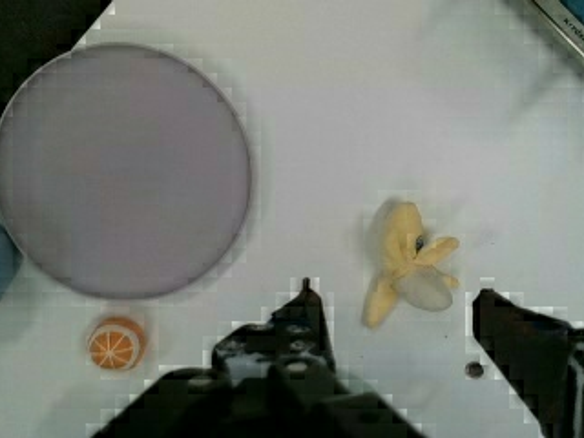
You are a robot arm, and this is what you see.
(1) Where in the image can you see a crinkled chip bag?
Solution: I can't tell, because I don't see any crinkled chip bag.
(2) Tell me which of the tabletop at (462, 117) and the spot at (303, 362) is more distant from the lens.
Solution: the tabletop at (462, 117)
